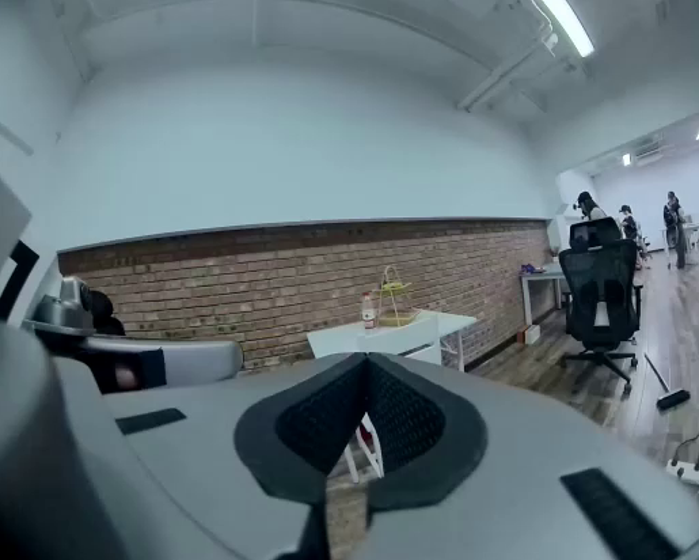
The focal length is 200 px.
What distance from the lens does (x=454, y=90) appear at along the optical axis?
164.2 centimetres

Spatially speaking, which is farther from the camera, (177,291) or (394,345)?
(177,291)

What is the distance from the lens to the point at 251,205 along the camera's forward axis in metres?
1.10

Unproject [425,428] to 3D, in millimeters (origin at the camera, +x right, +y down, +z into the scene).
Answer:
(26, 55, 65)

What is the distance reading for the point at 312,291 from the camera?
1.33m

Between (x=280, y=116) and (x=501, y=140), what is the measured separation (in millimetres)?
2597

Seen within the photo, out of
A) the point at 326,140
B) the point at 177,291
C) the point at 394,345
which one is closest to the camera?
the point at 394,345

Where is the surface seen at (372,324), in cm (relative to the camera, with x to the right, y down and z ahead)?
(11.8, 23.1, 106.6)

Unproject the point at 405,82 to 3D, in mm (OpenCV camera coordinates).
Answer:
(515, -1923, 1433)

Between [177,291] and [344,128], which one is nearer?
[177,291]

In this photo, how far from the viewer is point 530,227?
2119 mm

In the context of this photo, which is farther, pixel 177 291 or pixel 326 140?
pixel 326 140

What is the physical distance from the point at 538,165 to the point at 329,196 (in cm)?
335.0

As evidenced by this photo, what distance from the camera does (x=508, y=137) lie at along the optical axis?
1.91 meters

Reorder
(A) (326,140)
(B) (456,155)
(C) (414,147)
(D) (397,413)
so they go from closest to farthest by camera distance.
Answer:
(D) (397,413) → (A) (326,140) → (C) (414,147) → (B) (456,155)

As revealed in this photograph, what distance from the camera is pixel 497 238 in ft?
6.16

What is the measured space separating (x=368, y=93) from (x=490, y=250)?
1918 mm

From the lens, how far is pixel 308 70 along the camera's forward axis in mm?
1164

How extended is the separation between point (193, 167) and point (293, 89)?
0.93 metres

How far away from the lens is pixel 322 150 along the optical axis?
3.994 ft

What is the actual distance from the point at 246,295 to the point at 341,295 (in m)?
0.60

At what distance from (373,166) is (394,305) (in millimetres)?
1023

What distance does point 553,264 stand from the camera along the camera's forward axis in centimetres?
195.4
